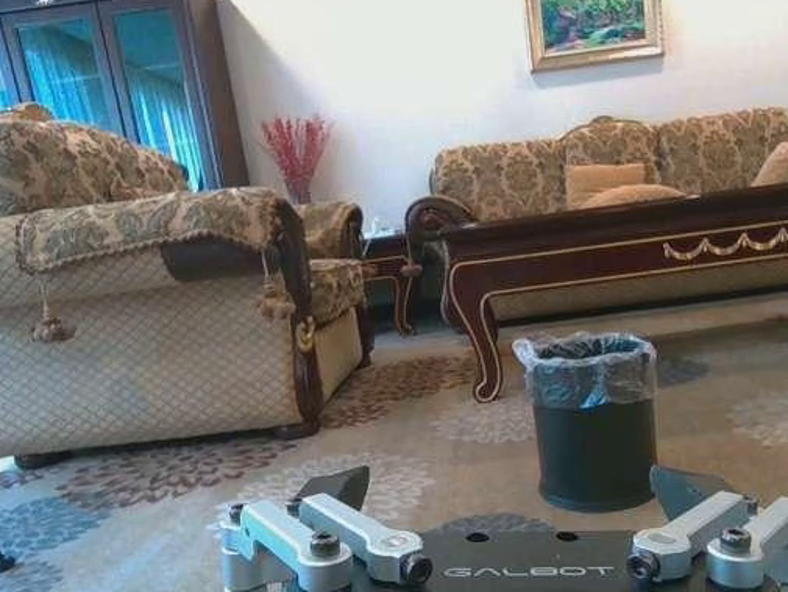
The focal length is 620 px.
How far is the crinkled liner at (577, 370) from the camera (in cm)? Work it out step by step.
True span ≈ 22.2 cm
Edge pixels: (526, 370), (656, 370)
Apparent span = 656 - 526 = 130 px
Depth = focal length · true span / apparent span = 620 · 22.2 / 130 = 105.9 cm
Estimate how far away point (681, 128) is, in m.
3.446
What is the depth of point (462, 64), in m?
3.655
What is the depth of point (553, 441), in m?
1.078
